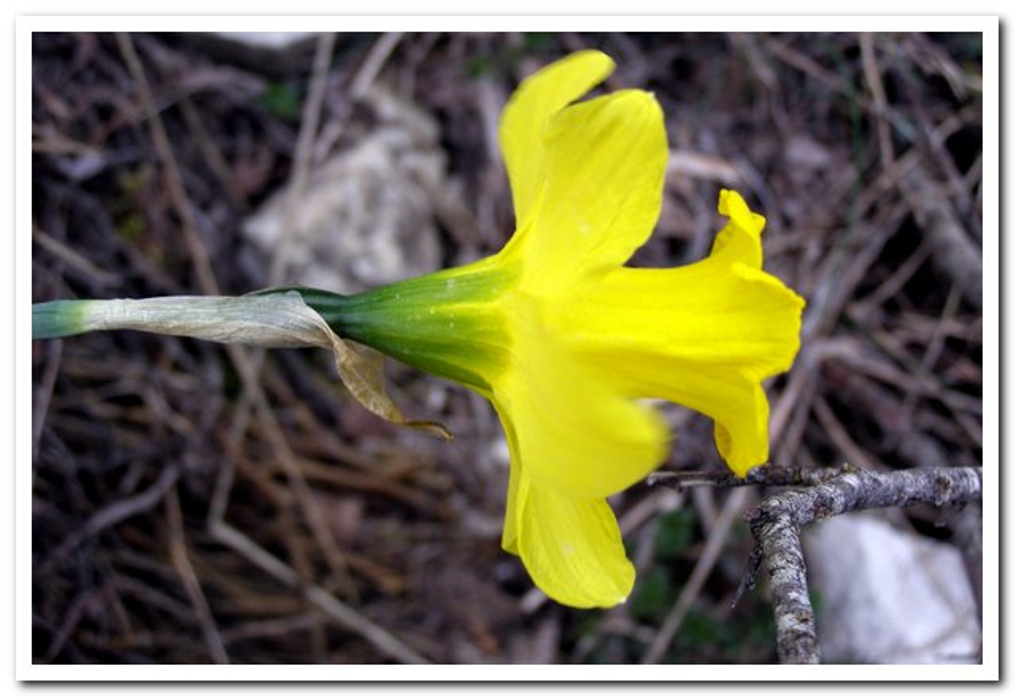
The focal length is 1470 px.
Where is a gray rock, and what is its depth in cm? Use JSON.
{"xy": [889, 595], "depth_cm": 19.4}
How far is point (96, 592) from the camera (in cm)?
18.1
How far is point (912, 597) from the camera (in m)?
0.194
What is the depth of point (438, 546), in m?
0.199
